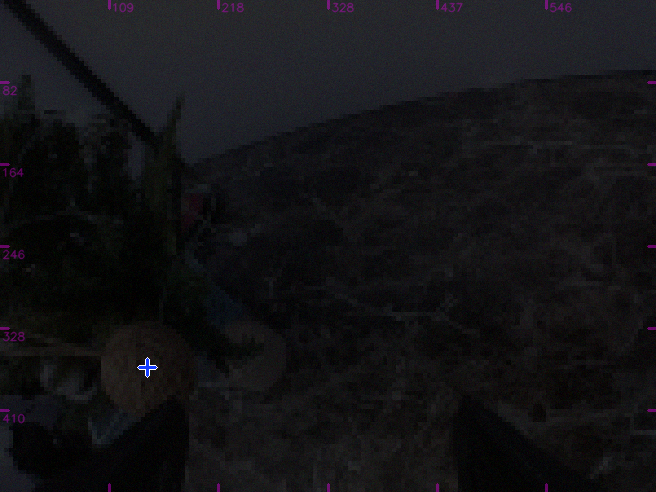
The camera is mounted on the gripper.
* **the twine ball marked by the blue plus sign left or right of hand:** Left
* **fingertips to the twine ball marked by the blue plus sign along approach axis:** 5 centimetres
